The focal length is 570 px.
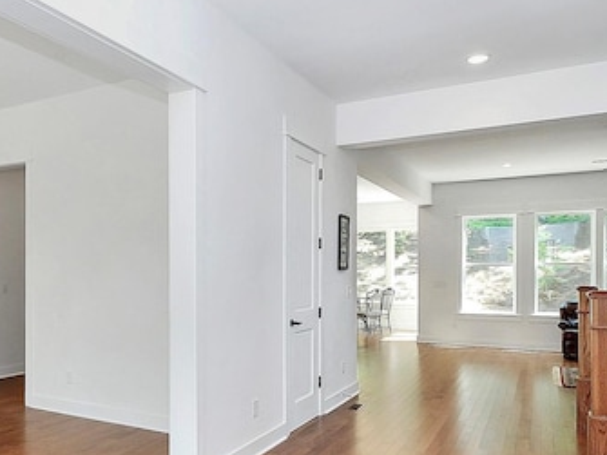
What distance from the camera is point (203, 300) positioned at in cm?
324

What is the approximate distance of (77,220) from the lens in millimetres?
4893

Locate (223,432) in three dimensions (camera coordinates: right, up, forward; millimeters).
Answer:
(-494, -1270, 3405)

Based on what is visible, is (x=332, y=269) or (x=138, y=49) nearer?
(x=138, y=49)

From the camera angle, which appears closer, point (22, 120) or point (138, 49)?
point (138, 49)

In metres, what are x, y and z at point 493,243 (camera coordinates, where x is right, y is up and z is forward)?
(3.16, -0.32, 10.39)

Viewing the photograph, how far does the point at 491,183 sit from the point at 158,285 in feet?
24.1

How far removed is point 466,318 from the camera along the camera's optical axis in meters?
10.4

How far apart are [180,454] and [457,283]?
810 cm

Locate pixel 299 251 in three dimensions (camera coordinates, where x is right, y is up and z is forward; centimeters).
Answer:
(-5, -20, 468)

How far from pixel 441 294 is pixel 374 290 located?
2503mm

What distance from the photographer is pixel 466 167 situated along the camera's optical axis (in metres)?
9.19

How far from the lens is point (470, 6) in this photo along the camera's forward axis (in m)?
3.71

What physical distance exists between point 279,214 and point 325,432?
1.75m

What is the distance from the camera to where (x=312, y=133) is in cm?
499

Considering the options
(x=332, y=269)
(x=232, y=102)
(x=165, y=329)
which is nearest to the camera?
(x=232, y=102)

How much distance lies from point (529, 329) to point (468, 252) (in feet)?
5.23

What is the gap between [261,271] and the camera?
13.1ft

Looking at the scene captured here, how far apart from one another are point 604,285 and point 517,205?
5.84 feet

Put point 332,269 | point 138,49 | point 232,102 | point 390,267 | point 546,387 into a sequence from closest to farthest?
point 138,49 < point 232,102 < point 332,269 < point 546,387 < point 390,267

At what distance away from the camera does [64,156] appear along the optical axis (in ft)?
16.3

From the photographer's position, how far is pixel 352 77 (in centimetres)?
484

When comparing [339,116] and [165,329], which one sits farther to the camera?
[339,116]
